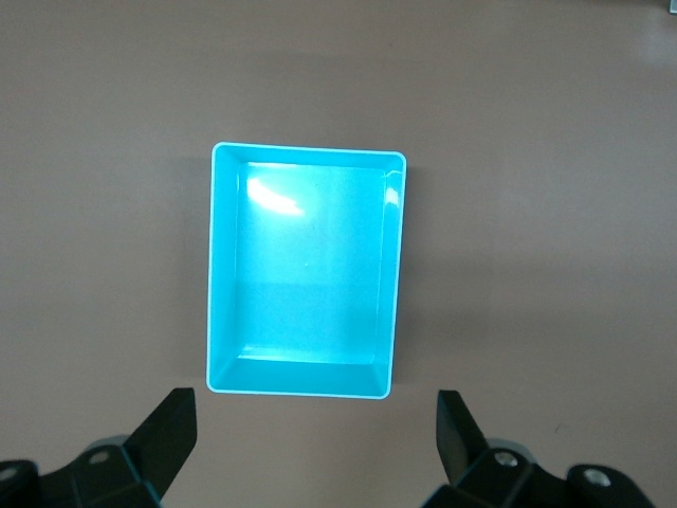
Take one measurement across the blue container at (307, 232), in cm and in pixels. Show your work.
Actual size ≈ 24.9 cm
Edge pixels: (209, 266), (398, 274)
Size in pixels = √((398 − 209)² + (274 − 266)²) = 189 px
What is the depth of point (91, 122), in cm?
59.2
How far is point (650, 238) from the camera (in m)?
0.636
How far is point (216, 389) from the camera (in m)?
0.541
